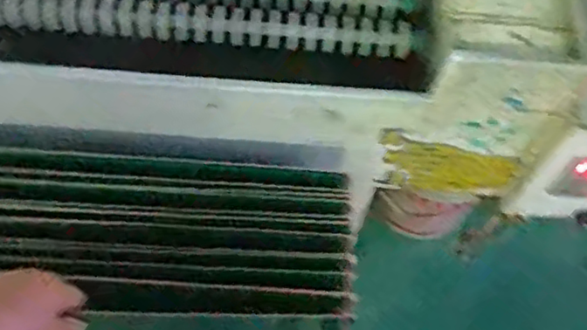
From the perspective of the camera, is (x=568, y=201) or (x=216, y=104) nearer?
(x=216, y=104)

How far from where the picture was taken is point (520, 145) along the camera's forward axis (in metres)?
0.718

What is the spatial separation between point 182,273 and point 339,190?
0.191 metres

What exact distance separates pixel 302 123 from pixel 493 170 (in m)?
0.234

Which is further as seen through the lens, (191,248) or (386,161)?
(386,161)

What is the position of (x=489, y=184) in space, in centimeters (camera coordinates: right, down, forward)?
(23.8, 2.5, 78.5)

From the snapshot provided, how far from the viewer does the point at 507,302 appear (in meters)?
1.703

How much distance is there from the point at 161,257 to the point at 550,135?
0.436 metres

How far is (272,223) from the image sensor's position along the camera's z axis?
0.685 metres

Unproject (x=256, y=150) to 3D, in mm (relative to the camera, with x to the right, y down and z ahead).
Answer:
(-41, -15, 719)

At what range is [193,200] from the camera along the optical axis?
2.279 ft

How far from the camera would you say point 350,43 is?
0.711 m

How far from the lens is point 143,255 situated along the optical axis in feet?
2.193

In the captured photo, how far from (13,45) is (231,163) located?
0.269 meters

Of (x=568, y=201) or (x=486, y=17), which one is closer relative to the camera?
(x=486, y=17)

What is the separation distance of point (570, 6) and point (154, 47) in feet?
1.445

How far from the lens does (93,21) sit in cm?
69.9

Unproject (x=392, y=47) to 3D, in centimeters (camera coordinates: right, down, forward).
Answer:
(10.8, -12.6, 71.0)

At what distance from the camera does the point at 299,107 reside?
0.703 m

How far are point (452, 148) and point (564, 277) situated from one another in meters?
1.101

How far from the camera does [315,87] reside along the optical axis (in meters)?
0.684
